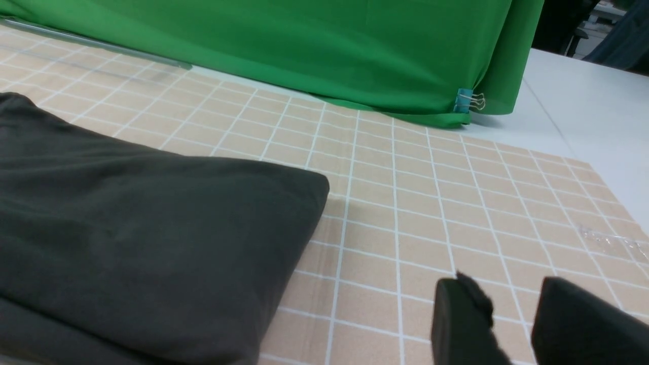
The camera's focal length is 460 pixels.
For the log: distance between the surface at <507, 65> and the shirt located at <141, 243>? As the crow flies, the surface at <507, 65> to the shirt located at <141, 243> is 53.5 cm.
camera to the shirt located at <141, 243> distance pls The shirt located at <141, 243> appears at a camera distance of 30.8 cm.
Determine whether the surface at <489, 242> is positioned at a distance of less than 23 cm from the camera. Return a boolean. False
